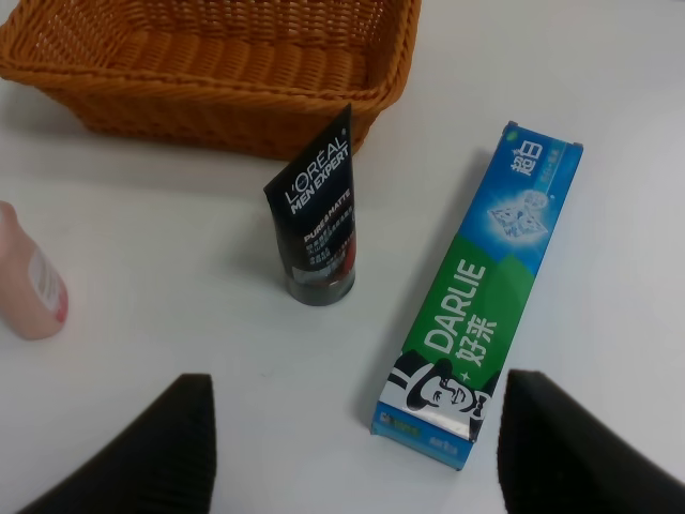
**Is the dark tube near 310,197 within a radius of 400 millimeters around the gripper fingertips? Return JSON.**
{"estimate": true}

